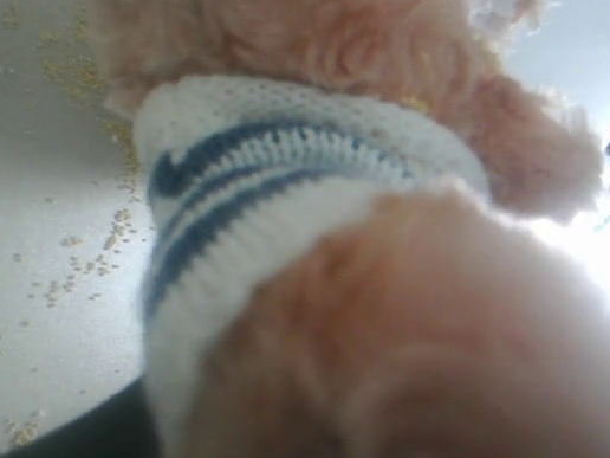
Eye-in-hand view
Determine whether point column 596, row 70 is positioned farther from the camera than point column 2, row 124.
Yep.
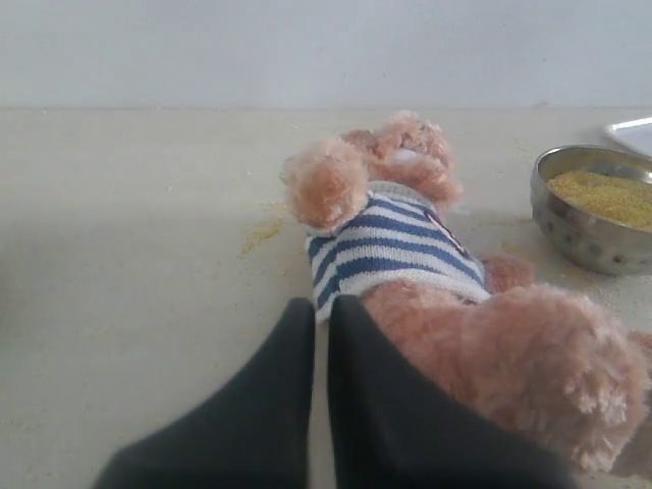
Determine whether point column 392, row 74 is positioned farther from the camera than point column 232, row 368.
Yep.
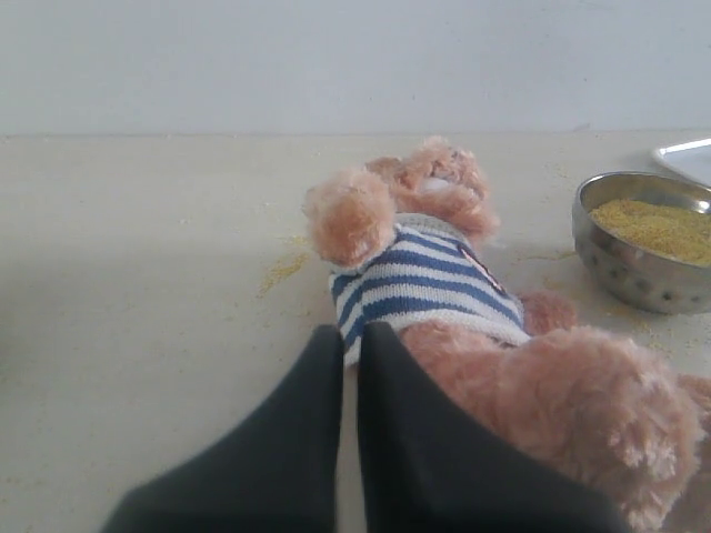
Determine whether the bowl @ column 639, row 261 is positioned farther from the camera than the bear @ column 444, row 289.
Yep.
